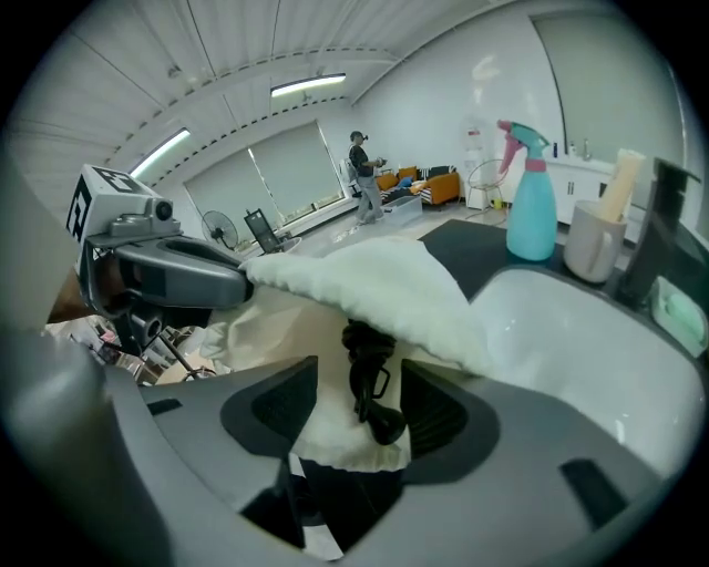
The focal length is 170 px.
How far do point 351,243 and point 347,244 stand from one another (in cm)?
7.7

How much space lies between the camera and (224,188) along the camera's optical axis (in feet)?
9.494

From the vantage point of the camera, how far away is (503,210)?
1.787 m

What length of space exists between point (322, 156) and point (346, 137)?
75.5cm

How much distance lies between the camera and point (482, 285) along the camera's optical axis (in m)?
0.201

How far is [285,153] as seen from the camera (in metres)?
3.118

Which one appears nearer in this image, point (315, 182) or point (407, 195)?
point (407, 195)

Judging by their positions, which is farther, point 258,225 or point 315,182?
point 315,182

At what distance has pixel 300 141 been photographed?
3.126m

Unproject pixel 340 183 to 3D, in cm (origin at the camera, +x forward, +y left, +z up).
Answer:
(393.4, 44.8, 246.4)

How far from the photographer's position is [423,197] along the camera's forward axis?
7.917ft

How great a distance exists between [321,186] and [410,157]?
7.168 feet

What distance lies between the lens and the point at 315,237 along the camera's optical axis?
339.3cm

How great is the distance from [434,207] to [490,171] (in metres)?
1.052

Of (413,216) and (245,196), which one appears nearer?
(413,216)

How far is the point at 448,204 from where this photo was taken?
2.527m

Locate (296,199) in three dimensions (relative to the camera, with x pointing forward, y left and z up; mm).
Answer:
(3696, 1494, 1926)
